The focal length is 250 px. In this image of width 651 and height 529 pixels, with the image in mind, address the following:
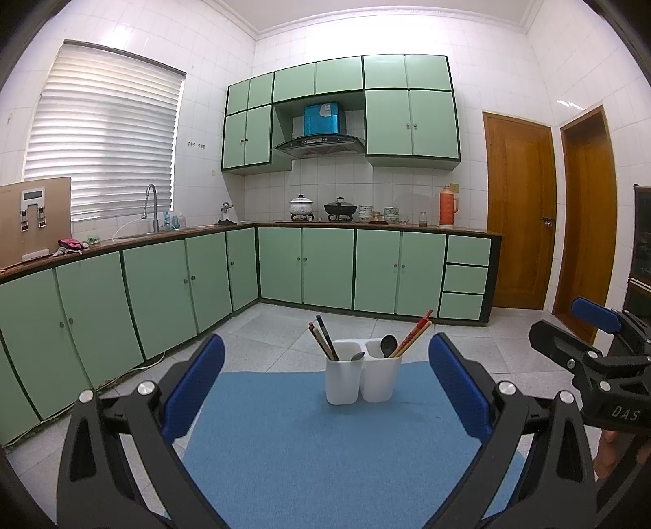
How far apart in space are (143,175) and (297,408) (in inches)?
81.12

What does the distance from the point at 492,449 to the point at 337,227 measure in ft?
6.667

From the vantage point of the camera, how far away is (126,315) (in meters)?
1.062

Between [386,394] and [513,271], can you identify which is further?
[513,271]

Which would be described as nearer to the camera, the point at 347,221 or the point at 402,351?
the point at 402,351

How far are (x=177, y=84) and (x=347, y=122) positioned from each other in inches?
71.51

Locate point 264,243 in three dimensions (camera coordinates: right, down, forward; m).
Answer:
(-0.588, -0.224, 2.304)

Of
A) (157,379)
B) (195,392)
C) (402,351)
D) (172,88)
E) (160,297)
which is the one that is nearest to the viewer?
(195,392)

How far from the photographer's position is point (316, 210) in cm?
264.0

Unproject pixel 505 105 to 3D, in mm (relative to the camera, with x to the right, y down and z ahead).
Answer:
(1894, -1713, 1707)

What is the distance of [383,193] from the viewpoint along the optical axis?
2.384m

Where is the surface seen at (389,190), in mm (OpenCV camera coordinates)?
(618, -759, 2361)

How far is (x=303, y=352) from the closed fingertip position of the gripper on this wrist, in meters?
1.552

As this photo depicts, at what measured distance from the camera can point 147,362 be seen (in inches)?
47.55

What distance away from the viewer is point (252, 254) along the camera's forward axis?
2285 millimetres

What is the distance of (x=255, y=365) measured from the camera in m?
1.402

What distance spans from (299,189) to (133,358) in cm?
227.8

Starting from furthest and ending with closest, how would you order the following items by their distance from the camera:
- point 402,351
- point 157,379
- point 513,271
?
point 513,271 > point 157,379 > point 402,351

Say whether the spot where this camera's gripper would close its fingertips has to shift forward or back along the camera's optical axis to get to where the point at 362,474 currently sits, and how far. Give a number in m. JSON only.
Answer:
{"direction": "forward", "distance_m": 0.164}

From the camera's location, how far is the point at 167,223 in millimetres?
1827

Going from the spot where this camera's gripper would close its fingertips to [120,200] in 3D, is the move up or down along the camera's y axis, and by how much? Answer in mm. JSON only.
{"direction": "up", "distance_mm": 533}

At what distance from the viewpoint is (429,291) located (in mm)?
1903

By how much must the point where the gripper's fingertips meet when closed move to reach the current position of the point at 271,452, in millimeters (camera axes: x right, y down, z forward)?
(-96, 286, 206)

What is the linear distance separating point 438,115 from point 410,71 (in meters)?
0.497

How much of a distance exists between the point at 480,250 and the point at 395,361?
1673 mm

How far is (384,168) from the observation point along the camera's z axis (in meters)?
2.326

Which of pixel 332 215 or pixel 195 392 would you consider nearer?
pixel 195 392
